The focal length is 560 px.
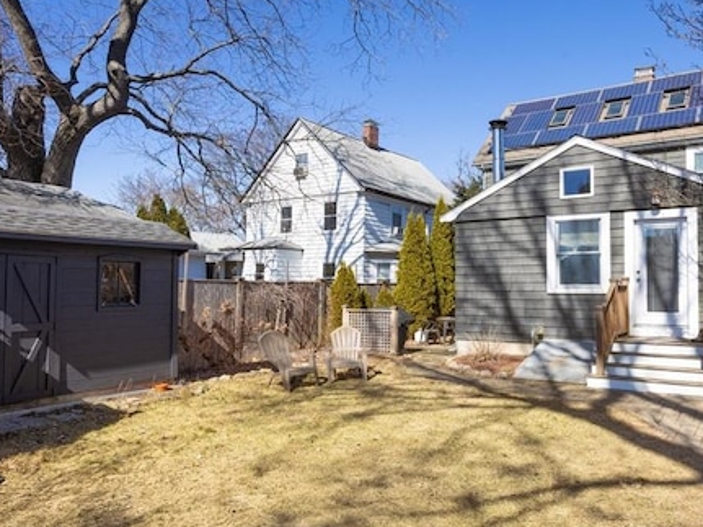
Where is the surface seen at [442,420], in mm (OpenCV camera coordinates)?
(1083, 1845, 6504)

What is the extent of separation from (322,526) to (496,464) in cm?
192

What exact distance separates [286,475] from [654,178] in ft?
26.8

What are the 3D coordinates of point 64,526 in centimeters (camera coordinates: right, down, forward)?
(-194, 179, 394)

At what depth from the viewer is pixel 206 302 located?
12.2 meters

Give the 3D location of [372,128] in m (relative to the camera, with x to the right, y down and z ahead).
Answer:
(1.07, -6.47, 27.03)

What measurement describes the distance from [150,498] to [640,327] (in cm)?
841

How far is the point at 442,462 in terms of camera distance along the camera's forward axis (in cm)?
503

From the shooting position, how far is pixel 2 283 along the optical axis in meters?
7.30

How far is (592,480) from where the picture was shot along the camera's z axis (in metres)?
4.49

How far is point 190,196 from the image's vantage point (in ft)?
48.9

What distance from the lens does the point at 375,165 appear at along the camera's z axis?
25.0m

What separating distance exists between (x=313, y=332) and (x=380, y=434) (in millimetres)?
8933

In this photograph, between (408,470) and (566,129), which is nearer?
(408,470)

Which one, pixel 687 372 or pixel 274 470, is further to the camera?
pixel 687 372

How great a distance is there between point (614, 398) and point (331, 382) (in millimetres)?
4193

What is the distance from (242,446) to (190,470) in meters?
0.75

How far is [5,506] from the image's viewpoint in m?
4.41

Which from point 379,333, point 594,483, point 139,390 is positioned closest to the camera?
point 594,483

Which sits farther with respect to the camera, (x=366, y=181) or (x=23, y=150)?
(x=366, y=181)

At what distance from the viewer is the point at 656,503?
4.01 m

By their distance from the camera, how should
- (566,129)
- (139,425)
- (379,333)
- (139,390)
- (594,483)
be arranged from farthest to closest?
(566,129) > (379,333) > (139,390) > (139,425) > (594,483)

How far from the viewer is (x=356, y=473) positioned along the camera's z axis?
4789 millimetres
